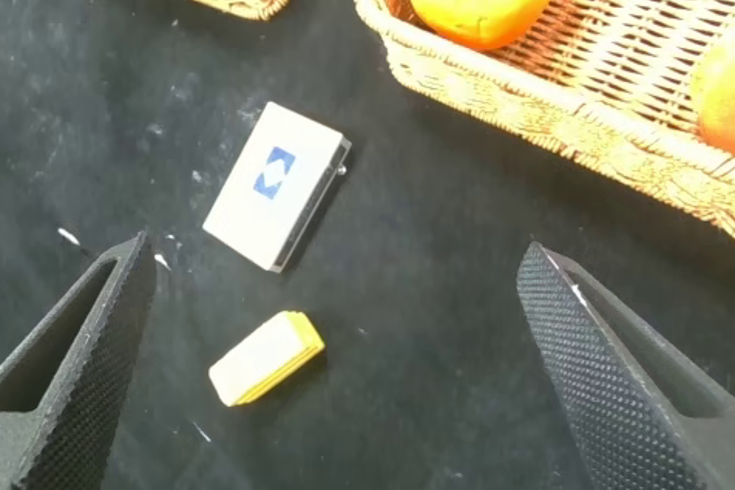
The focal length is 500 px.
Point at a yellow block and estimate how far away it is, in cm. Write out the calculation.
Location: (283, 345)
Endpoints: (218, 393), (311, 323)
Size in the image = √((311 − 218)² + (393 − 323)²) = 116 px
Physical size ≈ 7.1 cm
Distance from the camera = focal length × physical size ÷ size in the image = 500 × 7.1 ÷ 116 = 30.6 cm
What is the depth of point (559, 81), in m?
0.273
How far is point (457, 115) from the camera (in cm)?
30.1
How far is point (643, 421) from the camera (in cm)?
7.4
